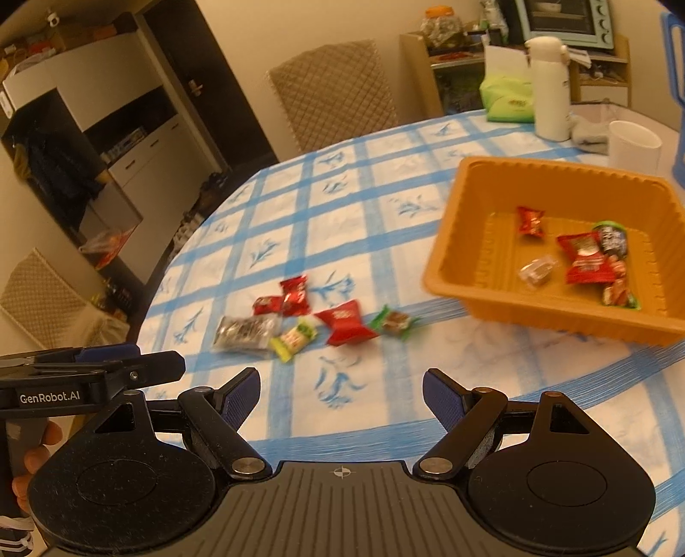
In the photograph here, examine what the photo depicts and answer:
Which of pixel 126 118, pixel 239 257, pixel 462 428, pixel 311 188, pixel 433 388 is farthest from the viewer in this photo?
pixel 126 118

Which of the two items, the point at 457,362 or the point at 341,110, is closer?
the point at 457,362

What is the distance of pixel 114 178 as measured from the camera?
1.718 m

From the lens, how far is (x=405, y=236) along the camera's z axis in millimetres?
381

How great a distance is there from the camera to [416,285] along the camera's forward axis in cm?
32.7

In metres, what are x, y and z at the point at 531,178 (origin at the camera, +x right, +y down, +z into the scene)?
(0.216, -0.135, 0.302)

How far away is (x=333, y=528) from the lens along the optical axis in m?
0.042

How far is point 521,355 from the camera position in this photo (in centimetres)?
23.7

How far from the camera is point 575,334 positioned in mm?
226

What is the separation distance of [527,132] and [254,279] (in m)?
0.539

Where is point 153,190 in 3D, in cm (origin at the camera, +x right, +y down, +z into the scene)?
(-149.2, -83.8, 211.5)

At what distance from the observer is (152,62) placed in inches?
79.42

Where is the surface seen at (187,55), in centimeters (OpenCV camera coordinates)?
(-148.6, -230.6, 214.9)

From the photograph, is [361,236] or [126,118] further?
[126,118]

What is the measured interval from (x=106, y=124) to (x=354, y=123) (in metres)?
2.056

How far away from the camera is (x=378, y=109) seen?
109.6 centimetres

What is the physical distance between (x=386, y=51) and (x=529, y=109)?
3.074ft

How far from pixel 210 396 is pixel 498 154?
52.5 centimetres

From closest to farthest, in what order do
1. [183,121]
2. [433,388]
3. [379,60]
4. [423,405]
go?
[433,388] < [423,405] < [379,60] < [183,121]

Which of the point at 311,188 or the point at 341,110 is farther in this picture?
the point at 341,110

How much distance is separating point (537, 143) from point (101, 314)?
1.894m

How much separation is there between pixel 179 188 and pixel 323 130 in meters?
1.884

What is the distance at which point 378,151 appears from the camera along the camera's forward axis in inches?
22.35
